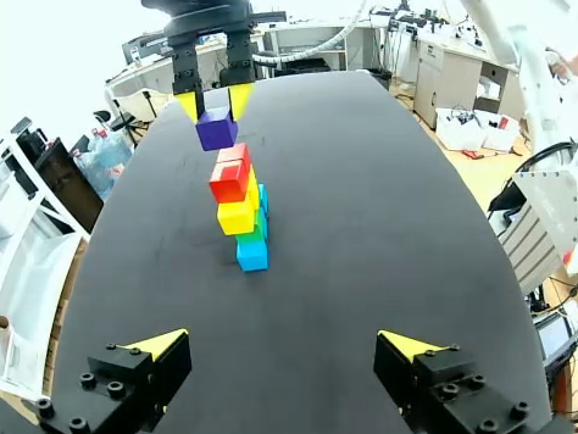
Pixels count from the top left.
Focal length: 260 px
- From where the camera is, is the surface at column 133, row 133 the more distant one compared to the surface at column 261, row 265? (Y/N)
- Y
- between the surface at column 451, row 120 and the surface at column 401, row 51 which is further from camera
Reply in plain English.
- Between the surface at column 451, row 120 and the surface at column 401, row 51, the object deeper in the scene is the surface at column 401, row 51.
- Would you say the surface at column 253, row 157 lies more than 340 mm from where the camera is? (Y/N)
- Y
